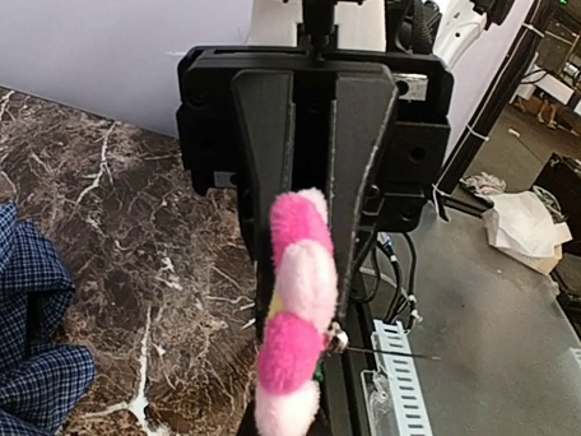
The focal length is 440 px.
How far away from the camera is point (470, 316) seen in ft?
1.782

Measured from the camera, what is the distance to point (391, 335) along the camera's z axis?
46.1 centimetres

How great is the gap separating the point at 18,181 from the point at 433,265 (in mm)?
551

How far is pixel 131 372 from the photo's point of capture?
0.315 meters

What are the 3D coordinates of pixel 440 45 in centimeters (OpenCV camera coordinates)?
(16.4, -18.3, 42.7)

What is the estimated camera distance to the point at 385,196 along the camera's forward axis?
164 mm

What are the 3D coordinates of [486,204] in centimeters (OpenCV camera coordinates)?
(39.2, -2.2, 81.9)

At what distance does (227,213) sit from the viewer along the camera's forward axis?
1.719 ft

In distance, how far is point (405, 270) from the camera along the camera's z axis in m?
0.567

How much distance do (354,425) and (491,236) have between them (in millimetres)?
497

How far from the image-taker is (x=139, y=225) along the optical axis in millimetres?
449

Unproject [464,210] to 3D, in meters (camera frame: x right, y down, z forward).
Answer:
(0.336, -0.010, 0.801)

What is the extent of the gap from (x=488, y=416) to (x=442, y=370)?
0.076 meters

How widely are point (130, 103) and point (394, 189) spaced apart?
0.582 metres

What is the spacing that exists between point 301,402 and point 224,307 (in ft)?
1.123

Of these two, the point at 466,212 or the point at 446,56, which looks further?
the point at 466,212

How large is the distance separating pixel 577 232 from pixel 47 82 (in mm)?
3649

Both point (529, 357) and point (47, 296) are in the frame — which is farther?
point (529, 357)

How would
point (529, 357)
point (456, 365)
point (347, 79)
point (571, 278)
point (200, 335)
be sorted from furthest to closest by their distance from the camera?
point (571, 278) → point (529, 357) → point (456, 365) → point (200, 335) → point (347, 79)

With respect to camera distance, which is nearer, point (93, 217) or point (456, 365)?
point (93, 217)

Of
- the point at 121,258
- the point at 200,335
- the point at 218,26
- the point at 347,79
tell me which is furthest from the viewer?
the point at 218,26

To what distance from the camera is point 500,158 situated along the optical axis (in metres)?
3.894

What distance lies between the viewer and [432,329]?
1.623 ft
